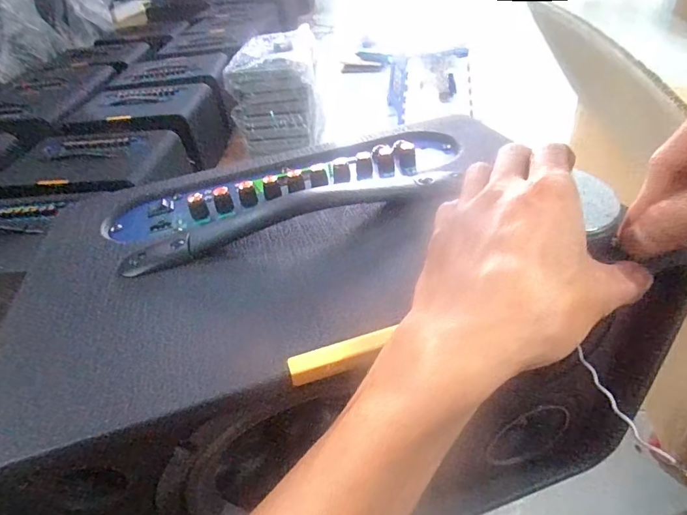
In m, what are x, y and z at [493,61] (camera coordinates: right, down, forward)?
(0.506, -0.661, 1.445)

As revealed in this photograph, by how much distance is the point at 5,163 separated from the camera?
118.8cm

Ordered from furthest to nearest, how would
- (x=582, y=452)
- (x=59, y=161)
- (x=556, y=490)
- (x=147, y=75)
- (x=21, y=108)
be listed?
(x=147, y=75) > (x=21, y=108) > (x=59, y=161) > (x=556, y=490) > (x=582, y=452)

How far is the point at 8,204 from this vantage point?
37.31 inches

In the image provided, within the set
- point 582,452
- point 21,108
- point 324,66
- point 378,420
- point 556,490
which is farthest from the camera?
point 324,66

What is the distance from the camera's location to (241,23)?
2044mm

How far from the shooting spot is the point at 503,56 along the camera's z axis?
56.04 inches

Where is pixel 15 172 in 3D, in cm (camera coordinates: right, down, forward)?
(-90.6, -23.5, 118.3)

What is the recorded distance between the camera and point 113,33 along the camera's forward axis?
221.1 cm

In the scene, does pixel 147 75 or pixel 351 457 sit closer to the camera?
pixel 351 457

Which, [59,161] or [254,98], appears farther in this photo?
[254,98]

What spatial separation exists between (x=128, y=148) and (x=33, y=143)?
35.6cm

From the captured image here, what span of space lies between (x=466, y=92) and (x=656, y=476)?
1.274 meters

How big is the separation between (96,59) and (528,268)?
2054mm

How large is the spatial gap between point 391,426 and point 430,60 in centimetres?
151.1

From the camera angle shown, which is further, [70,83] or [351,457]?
[70,83]

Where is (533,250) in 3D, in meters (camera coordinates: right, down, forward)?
(0.079, -0.003, 0.179)

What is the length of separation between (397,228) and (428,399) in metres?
0.150

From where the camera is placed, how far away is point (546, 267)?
0.175 metres

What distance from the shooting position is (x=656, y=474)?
2.198 ft

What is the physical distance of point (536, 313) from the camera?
163mm

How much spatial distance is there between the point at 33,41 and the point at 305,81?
4.251 feet

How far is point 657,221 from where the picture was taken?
0.211 meters
